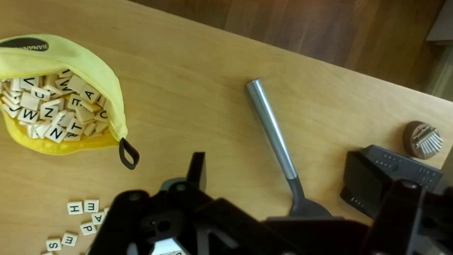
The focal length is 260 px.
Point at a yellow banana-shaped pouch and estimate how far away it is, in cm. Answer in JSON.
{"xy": [93, 63], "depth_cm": 29.6}
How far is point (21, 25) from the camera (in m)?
0.306
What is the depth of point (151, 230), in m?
0.111
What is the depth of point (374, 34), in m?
1.214
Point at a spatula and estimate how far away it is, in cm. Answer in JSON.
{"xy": [272, 131], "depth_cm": 37.7}
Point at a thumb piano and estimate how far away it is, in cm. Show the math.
Location: (422, 139)
Edges: (418, 158), (426, 123)
Size in the image = √((426 - 418)² + (158 - 123)²) = 36 px
Real size ≈ 6.0 cm
Distance = focal length · real size / size in the image = 260 · 6.0 / 36 = 43.3 cm
